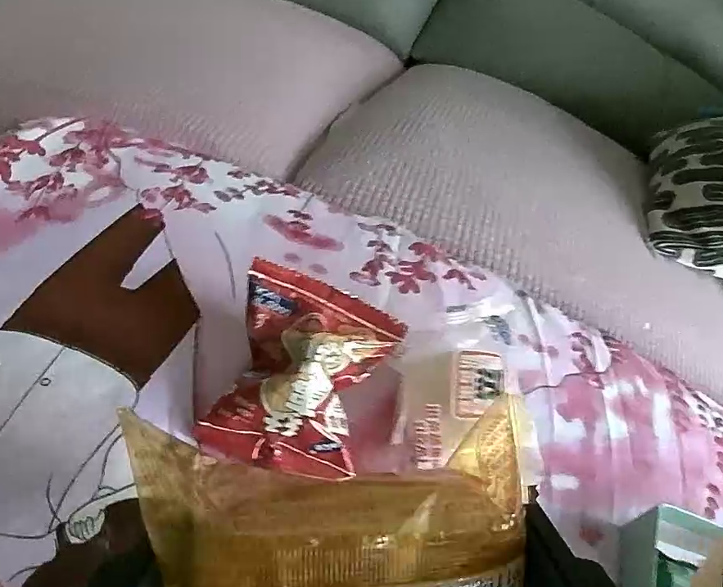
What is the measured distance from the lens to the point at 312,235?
32.0cm

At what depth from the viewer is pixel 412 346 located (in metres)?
0.23

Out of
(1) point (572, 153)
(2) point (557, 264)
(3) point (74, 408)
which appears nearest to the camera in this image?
(3) point (74, 408)

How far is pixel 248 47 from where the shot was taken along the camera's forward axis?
0.57m

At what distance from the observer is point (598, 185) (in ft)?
1.74

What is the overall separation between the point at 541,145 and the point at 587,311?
0.28m

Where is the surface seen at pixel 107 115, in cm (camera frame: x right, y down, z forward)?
(-22.6, -17.2, 39.8)

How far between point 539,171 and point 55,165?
448 millimetres

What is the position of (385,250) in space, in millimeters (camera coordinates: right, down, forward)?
(16, -28, 332)

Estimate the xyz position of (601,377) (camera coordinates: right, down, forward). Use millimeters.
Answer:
(165, 52, 314)

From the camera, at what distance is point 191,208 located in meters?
0.30

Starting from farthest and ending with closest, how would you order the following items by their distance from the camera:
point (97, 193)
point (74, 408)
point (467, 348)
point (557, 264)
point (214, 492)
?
point (557, 264) → point (97, 193) → point (467, 348) → point (74, 408) → point (214, 492)

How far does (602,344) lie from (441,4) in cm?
71.1

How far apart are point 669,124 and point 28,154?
928 mm

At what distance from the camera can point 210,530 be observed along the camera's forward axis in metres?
0.08

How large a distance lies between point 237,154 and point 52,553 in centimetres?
34.8

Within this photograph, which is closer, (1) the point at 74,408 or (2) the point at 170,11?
(1) the point at 74,408

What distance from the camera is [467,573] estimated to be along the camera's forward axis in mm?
87

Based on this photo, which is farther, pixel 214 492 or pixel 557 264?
pixel 557 264

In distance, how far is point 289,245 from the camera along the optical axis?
0.30m

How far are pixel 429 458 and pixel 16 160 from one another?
321 millimetres

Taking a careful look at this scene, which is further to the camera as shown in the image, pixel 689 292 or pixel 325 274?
pixel 689 292

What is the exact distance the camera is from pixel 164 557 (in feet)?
0.26
